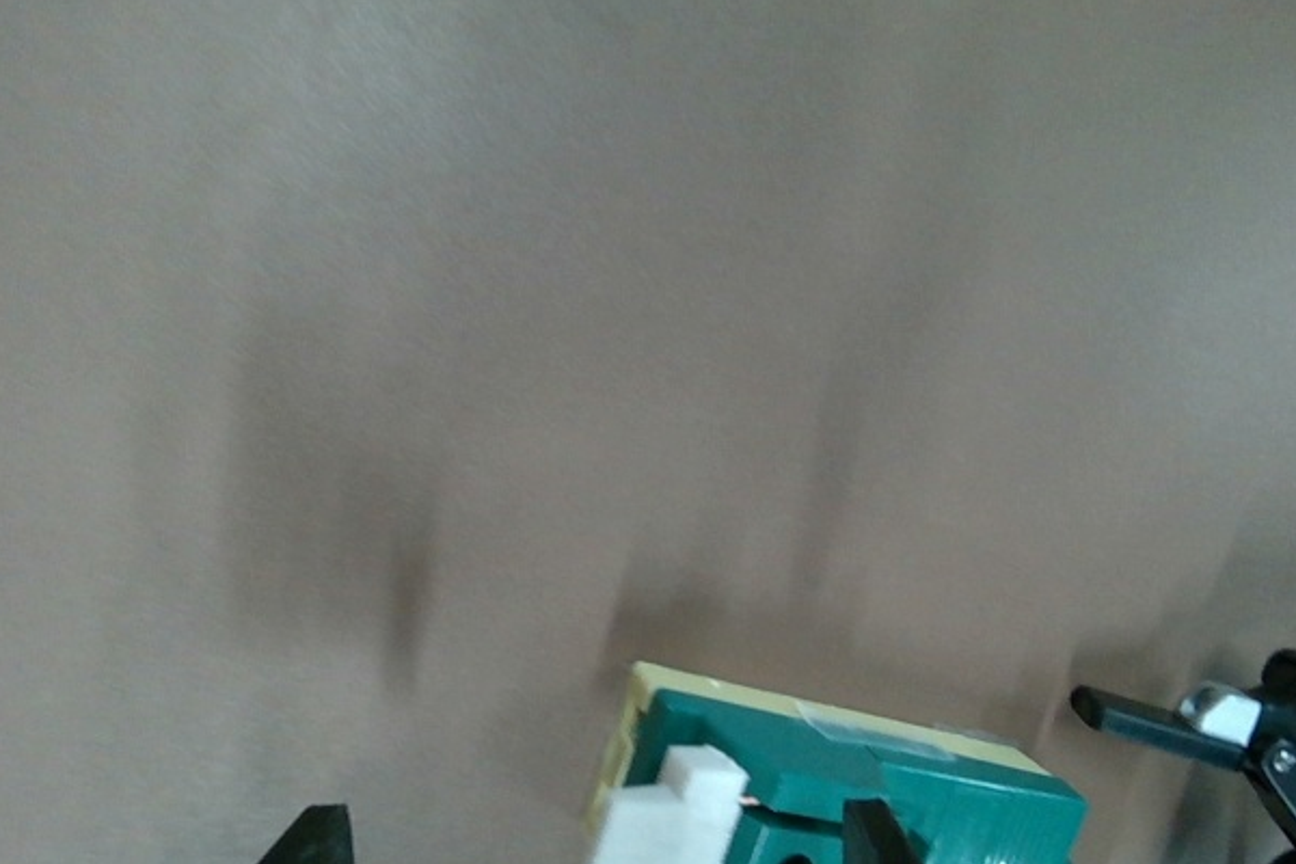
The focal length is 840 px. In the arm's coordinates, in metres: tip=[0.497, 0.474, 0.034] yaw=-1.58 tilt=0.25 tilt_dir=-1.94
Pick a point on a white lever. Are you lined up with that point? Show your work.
White lever: at (664, 845)
Spot straight below the gripper: (598, 817)
Error right in the image ~ 0.012 m
Error up in the image ~ -0.004 m
Image right, in the arm's axes = (cos(yaw), sin(yaw)) = (cos(-1.58), sin(-1.58)) = (-0.009, -1.000)
Image up, in the arm's axes = (-sin(yaw), cos(yaw)) = (1.000, -0.009)
Move = error right * image right + error up * image up = 0.012 * (-0.009, -1.000) + (-0.004) * (1.000, -0.009) = (-0.004, -0.012) m
Goal = tip + move = (0.497, 0.474) + (-0.004, -0.012) = (0.493, 0.462) m
Distance to move = sqrt((-0.004)**2 + (-0.012)**2) = 0.013 m
Lined up (within 0.02 m)? 0.013 < 0.02, so yes
